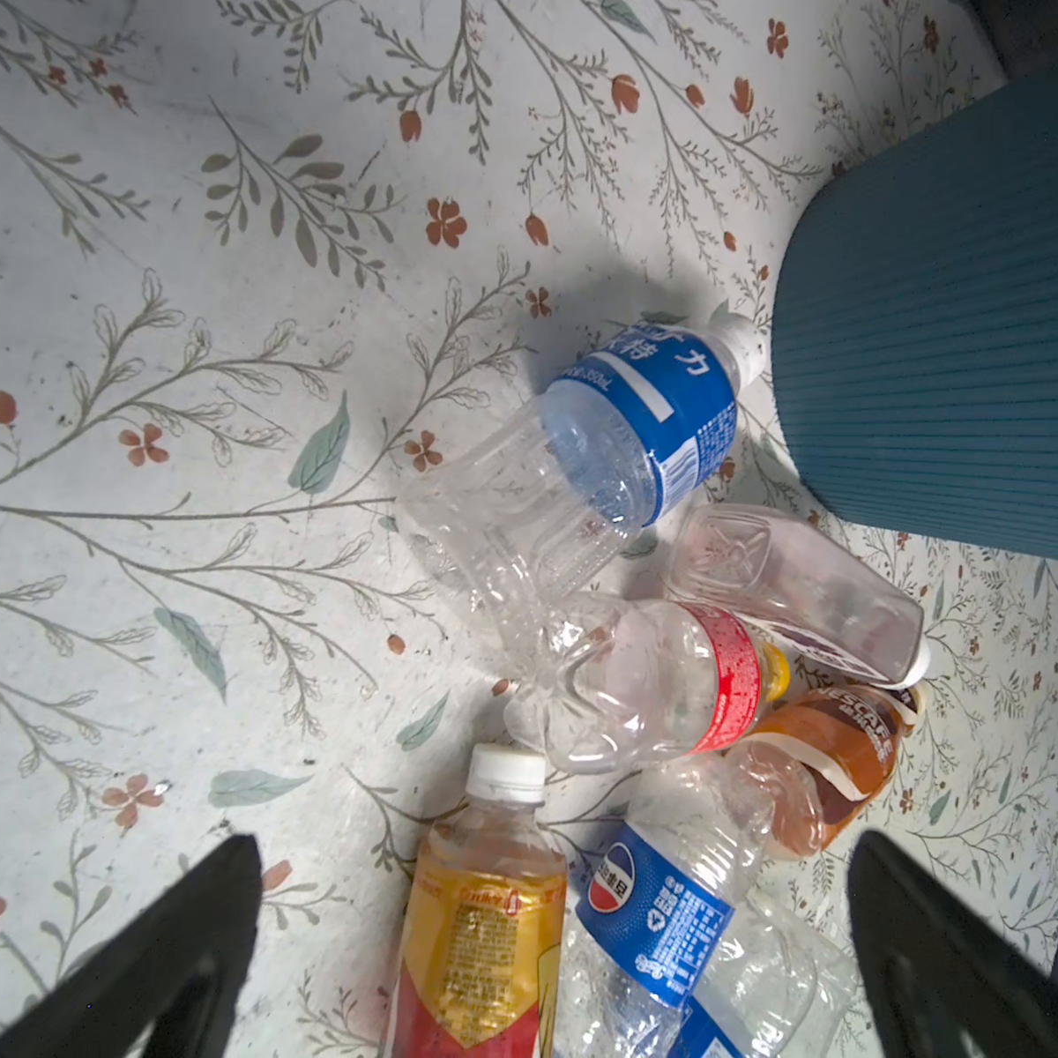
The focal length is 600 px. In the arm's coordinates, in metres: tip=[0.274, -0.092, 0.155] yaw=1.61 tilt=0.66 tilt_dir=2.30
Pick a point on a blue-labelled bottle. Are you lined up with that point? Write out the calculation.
Blue-labelled bottle: at (636, 460)
Going straight down, the gripper lands at: (341, 658)
Gap right in the picture ≈ 0.084 m
Gap up in the picture ≈ 0.066 m
Picture right, in the arm's axes = (cos(yaw), sin(yaw)) = (cos(1.61), sin(1.61)) = (-0.039, 0.999)
Picture up, in the arm's axes = (-sin(yaw), cos(yaw)) = (-0.999, -0.039)
Move = gap right * picture right + gap up * picture up = 0.084 * (-0.039, 0.999) + 0.066 * (-0.999, -0.039) = (-0.069, 0.081) m
Goal = tip + move = (0.274, -0.092) + (-0.069, 0.081) = (0.205, -0.011) m
Distance to move = sqrt((-0.069)^2 + 0.081^2) = 0.106 m
Lined up (within 0.02 m)? 0.106 >= 0.02, so no
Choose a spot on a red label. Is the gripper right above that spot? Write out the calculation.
Red label: at (736, 655)
Going straight down, the gripper lands at: (341, 658)
Gap right in the picture ≈ 0.144 m
Gap up in the picture ≈ -0.007 m
Picture right, in the arm's axes = (cos(yaw), sin(yaw)) = (cos(1.61), sin(1.61)) = (-0.039, 0.999)
Picture up, in the arm's axes = (-sin(yaw), cos(yaw)) = (-0.999, -0.039)
Move = gap right * picture right + gap up * picture up = 0.144 * (-0.039, 0.999) + (-0.007) * (-0.999, -0.039) = (0.001, 0.144) m
Goal = tip + move = (0.274, -0.092) + (0.001, 0.144) = (0.275, 0.052) m
Distance to move = sqrt(0.001^2 + 0.144^2) = 0.144 m
Lined up (within 0.02 m)? 0.144 >= 0.02, so no
